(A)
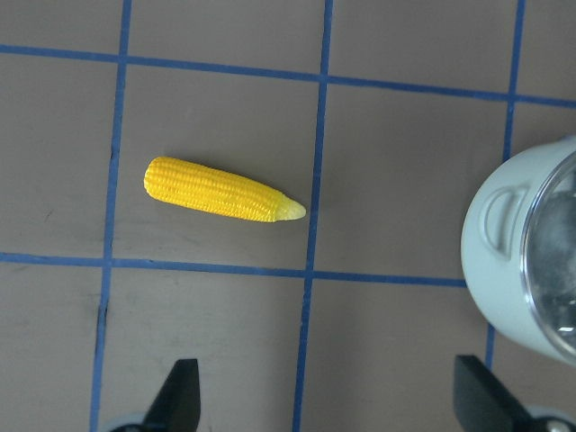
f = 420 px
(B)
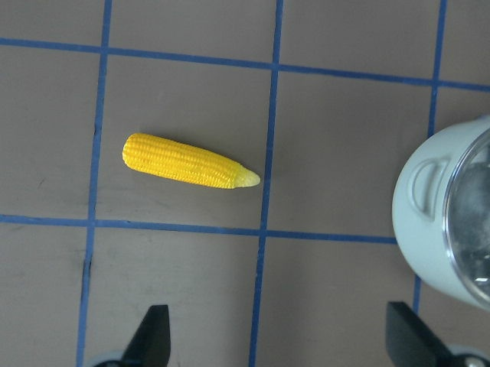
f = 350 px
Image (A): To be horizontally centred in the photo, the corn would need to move right.
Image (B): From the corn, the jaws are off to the right as seen in the photo.
